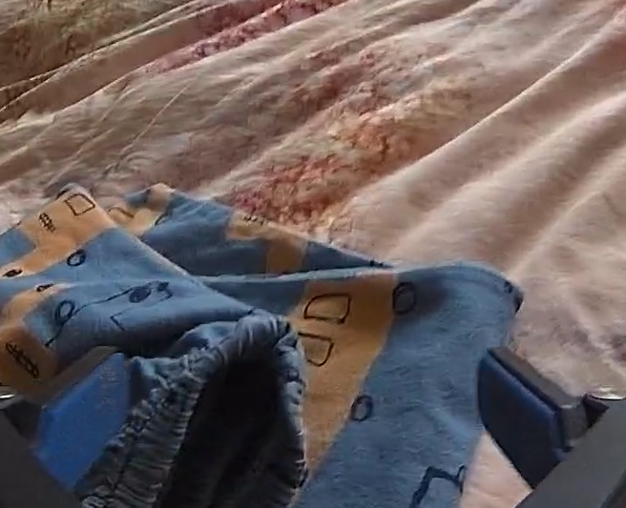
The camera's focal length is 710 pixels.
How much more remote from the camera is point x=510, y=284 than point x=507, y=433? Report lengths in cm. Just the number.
9.7
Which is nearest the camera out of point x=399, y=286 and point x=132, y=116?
point x=399, y=286
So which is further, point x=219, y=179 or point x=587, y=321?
point x=219, y=179
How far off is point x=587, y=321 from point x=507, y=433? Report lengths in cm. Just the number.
10.9
